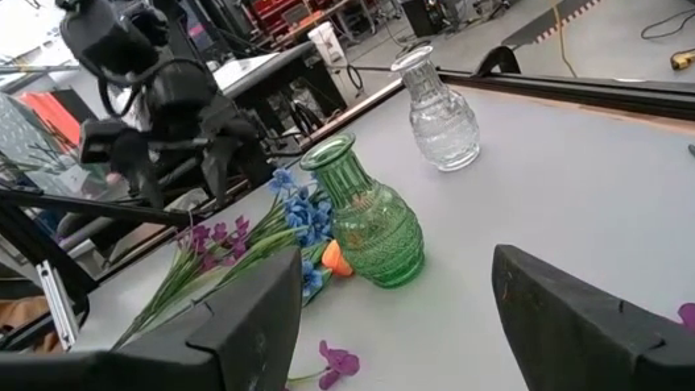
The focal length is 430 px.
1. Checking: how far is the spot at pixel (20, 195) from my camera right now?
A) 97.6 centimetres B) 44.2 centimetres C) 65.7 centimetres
C
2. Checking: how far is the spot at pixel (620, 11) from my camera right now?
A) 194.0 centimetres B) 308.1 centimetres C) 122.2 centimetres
B
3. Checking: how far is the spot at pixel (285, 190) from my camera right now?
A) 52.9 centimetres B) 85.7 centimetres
A
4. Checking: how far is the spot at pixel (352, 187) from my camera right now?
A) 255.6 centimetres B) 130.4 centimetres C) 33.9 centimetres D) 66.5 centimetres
C
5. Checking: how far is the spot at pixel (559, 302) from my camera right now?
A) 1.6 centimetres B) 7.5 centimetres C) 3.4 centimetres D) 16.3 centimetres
B
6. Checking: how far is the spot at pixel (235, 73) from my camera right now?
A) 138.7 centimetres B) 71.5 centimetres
A
